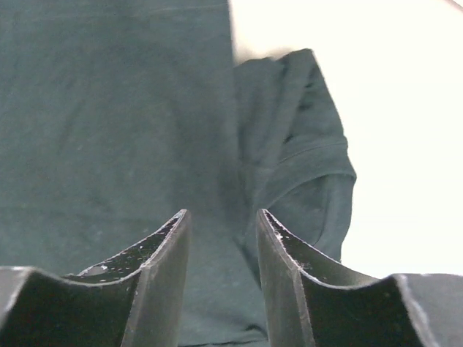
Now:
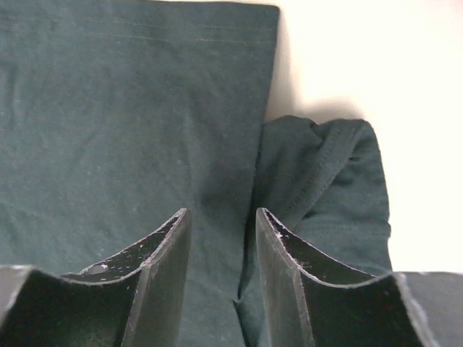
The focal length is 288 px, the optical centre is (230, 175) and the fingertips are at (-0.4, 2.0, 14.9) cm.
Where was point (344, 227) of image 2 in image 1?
[313, 143]
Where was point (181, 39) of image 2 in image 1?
[148, 12]
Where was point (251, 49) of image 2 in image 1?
[212, 11]
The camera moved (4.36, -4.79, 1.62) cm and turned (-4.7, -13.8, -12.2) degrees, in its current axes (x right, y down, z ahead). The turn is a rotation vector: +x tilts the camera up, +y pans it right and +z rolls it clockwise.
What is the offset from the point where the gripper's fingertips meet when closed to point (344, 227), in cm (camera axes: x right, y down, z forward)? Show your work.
Match in image 1: (313, 143)
Lens distortion: small
With the camera's turn undone = (313, 143) rotated by (4.7, 13.8, 12.2) degrees = (405, 143)
Parallax in y = 143 - 227 = -84 px
Pixels from centre = 143 - 175 = -32 px
Depth = (focal length × move down - pixels from centre × move ahead) / parallax = (288 × (-4.79) - (-32) × 1.62) / (-84) = (-1379.52 - (-51.84)) / (-84) = -1327.68 / (-84) = 15.8 cm
Right of the camera = (x - centre x) × depth / focal length = (344 - 230) × 15.8 / 288 = 6.3 cm
Down from the camera = (y - centre y) × depth / focal length = (227 - 175) × 15.8 / 288 = 2.9 cm
From the fingertips = (right, down, depth) - fingertips = (6.3, 2.9, 15.8) - (-0.4, 2.0, 14.9) = (6.7, 0.9, 0.9) cm
Between the fingers? no
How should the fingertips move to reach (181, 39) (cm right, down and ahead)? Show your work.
Match in image 1: (148, 12)
Lens distortion: small
With the camera's turn undone = (148, 12) rotated by (4.7, 13.8, 12.2) degrees = (256, -23)
Parallax in x = 256 - 181 = 75 px
Pixels from centre = 256 - 230 = 26 px
Depth = (focal length × move right - pixels from centre × move ahead) / parallax = (288 × 4.36 - 26 × 1.62) / 75 = (1255.68 - 42.12) / 75 = 1213.56 / 75 = 16.2 cm
Right of the camera = (x - centre x) × depth / focal length = (181 - 230) × 16.2 / 288 = -2.8 cm
Down from the camera = (y - centre y) × depth / focal length = (39 - 175) × 16.2 / 288 = -7.6 cm
From the fingertips = (right, down, depth) - fingertips = (-2.8, -7.6, 16.2) - (-0.4, 2.0, 14.9) = (-2.4, -9.6, 1.3) cm
Between the fingers? no
